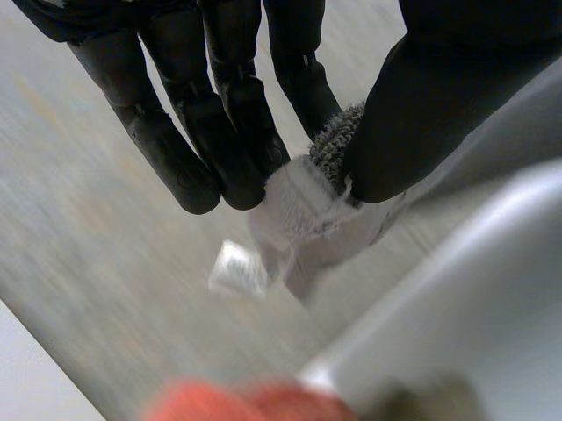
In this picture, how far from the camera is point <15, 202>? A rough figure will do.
Close to 579 millimetres.
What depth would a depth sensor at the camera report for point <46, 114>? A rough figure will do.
The camera is 580 millimetres from point <46, 114>.
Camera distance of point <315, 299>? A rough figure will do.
Estimated at 573 millimetres.
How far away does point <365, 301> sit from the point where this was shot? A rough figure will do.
That's 573 millimetres.
